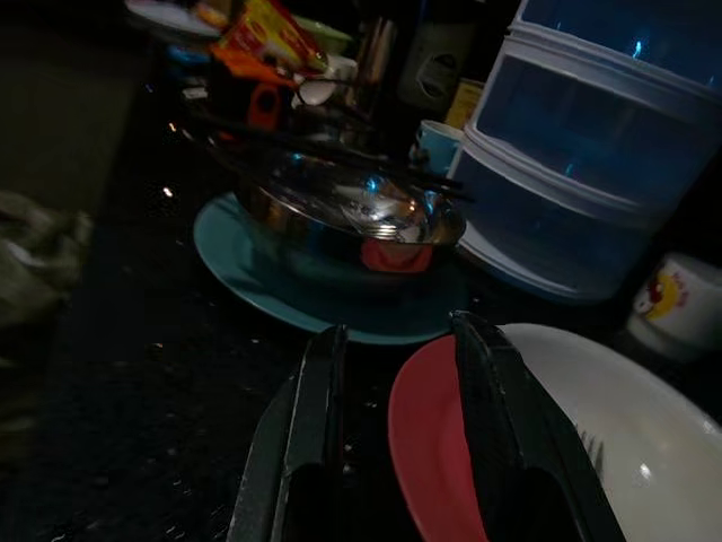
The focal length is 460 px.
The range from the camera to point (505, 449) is 71 mm.
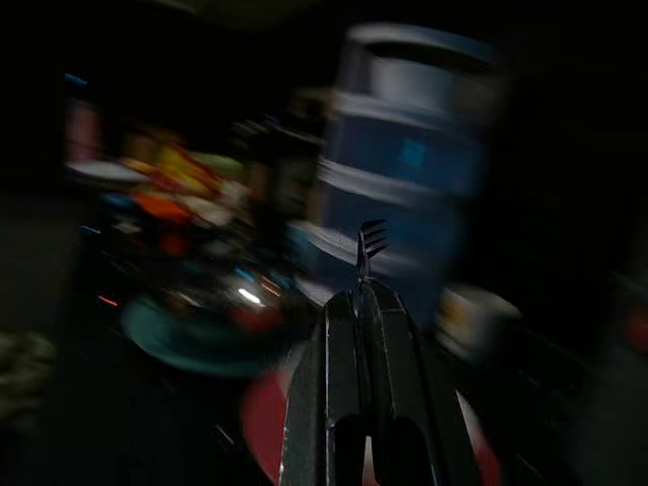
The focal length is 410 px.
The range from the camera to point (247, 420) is 356 mm.
